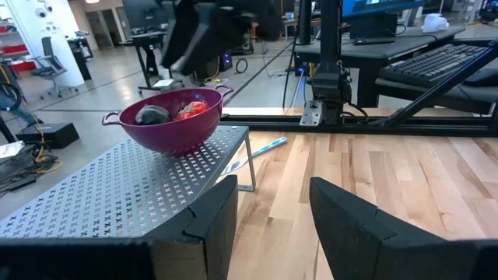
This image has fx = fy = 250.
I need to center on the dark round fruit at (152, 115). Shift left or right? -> left
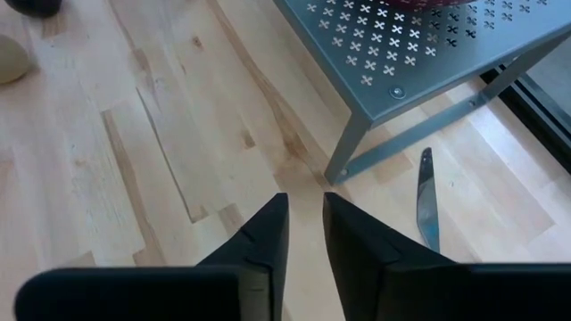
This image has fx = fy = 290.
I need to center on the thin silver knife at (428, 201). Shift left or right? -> right
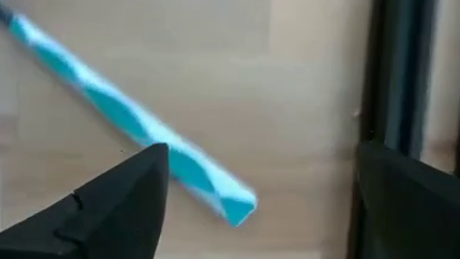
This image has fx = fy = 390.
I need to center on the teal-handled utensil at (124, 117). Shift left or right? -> left
